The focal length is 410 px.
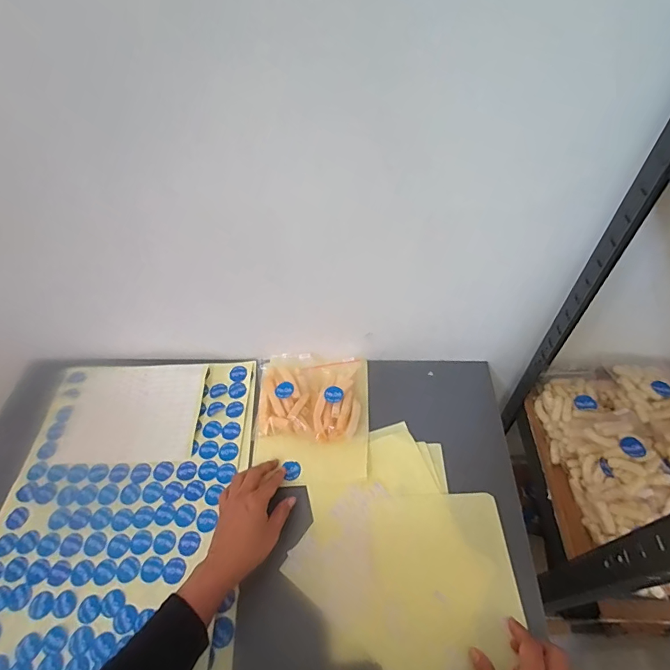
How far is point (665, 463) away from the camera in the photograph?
0.51 m

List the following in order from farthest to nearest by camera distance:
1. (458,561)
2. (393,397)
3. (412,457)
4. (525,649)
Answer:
(393,397)
(412,457)
(458,561)
(525,649)

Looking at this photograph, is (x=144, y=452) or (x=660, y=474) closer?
(x=660, y=474)

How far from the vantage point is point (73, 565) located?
19.91 inches

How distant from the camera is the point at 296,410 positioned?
1.950 ft

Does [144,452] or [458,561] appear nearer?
[458,561]

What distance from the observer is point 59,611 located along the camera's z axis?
479 millimetres

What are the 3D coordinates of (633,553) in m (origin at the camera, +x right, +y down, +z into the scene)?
(0.280, 0.205, 0.387)

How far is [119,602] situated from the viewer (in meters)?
0.48

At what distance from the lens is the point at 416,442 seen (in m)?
0.58

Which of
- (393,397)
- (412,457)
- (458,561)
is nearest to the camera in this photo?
(458,561)

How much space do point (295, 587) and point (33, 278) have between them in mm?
979

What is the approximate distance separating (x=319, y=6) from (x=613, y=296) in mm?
550

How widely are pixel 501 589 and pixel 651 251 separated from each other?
0.43 m

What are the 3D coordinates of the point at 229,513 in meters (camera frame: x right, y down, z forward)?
(-0.123, 0.207, 0.480)

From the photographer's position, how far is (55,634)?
46.6 cm

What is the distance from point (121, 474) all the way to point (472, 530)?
473 mm

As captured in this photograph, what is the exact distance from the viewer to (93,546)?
0.52m

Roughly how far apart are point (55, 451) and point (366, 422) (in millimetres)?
452

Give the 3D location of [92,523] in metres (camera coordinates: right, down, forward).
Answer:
(-0.316, 0.245, 0.537)

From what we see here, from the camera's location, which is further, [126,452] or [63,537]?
[126,452]

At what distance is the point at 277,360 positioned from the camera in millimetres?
667

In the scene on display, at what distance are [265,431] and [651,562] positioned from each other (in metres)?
0.44
